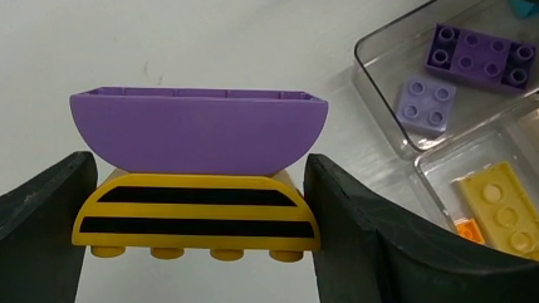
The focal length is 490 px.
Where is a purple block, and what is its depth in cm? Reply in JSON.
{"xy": [170, 131], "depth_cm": 11.9}
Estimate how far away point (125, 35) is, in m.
0.40
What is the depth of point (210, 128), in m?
0.12
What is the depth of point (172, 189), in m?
0.12
